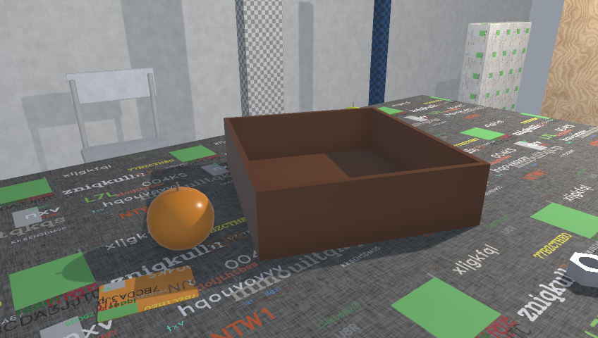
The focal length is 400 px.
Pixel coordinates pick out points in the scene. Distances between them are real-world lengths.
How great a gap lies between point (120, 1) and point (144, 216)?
2.30 metres

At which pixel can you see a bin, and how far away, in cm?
[350,199], 43.0 cm

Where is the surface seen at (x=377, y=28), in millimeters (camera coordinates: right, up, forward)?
(409, 732, 2097)

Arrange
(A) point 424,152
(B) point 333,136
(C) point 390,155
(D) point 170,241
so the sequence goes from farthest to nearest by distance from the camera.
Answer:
(B) point 333,136, (C) point 390,155, (A) point 424,152, (D) point 170,241

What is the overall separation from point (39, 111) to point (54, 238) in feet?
7.43

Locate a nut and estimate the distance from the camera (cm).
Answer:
(582, 271), 38.4 cm

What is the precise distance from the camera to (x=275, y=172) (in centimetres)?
65.0

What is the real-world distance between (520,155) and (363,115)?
0.29 m

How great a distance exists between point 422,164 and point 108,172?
50.0 cm

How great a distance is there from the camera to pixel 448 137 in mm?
831

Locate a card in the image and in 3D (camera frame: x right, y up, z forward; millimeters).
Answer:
[145, 293], at (-144, -117, 379)

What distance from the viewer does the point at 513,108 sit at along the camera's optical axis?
5.922 ft

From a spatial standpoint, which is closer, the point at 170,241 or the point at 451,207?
the point at 170,241

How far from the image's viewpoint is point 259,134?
2.268 feet

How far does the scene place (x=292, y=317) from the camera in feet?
1.14

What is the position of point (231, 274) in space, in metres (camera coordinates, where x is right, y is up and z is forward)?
(-0.068, -0.107, 0.405)

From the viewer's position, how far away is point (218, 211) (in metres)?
0.53

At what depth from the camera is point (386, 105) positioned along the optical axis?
1.11 meters

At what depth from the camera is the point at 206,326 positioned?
0.34 meters
